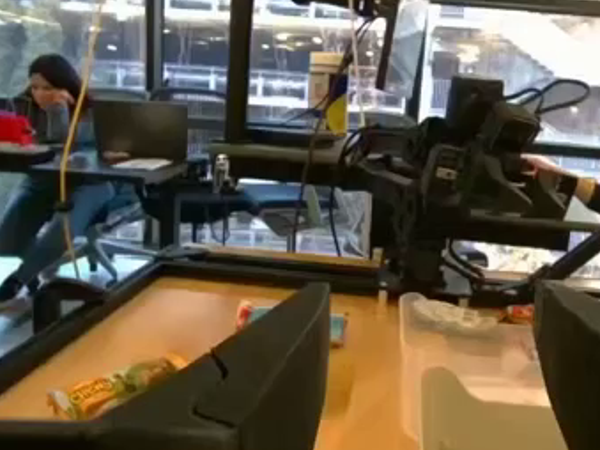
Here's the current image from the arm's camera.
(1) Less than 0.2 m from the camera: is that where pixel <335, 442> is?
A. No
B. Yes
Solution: A. No
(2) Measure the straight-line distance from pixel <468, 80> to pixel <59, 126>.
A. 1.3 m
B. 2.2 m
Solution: B. 2.2 m
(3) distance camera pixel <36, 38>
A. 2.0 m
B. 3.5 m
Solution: B. 3.5 m
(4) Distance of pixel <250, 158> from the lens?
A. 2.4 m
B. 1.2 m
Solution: B. 1.2 m
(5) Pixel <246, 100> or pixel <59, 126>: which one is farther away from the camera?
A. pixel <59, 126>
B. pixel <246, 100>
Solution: A. pixel <59, 126>
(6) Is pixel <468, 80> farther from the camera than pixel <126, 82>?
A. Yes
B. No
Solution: B. No
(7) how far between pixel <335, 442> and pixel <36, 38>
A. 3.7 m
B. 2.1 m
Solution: A. 3.7 m
